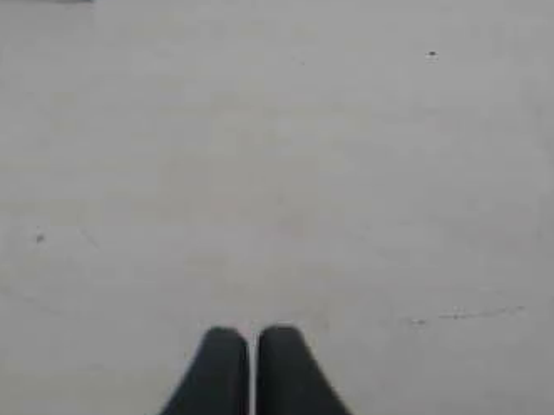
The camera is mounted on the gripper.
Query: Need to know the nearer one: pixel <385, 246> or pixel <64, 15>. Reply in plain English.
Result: Pretty sure it's pixel <385, 246>.
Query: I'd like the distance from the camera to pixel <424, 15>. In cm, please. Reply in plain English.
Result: Somewhere near 56.9 cm.
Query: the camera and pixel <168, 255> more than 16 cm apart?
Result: Yes
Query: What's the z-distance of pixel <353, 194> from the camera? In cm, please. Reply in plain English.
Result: 41.6 cm from the camera.
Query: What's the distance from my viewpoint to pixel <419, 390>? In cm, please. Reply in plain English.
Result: The depth is 32.5 cm.
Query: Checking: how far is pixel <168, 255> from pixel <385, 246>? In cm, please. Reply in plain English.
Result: approx 10.1 cm
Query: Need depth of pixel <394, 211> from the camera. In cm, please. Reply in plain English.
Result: Its depth is about 40.7 cm.
